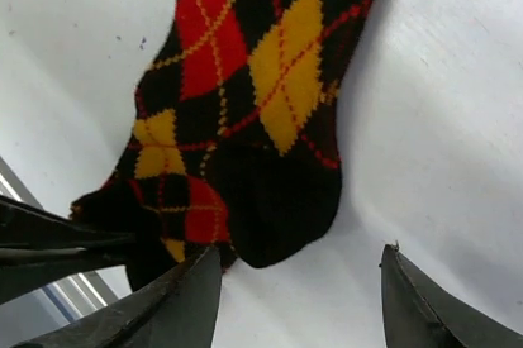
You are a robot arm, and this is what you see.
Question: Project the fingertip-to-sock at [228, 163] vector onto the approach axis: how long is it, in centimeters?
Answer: 5

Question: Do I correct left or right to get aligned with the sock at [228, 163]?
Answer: left

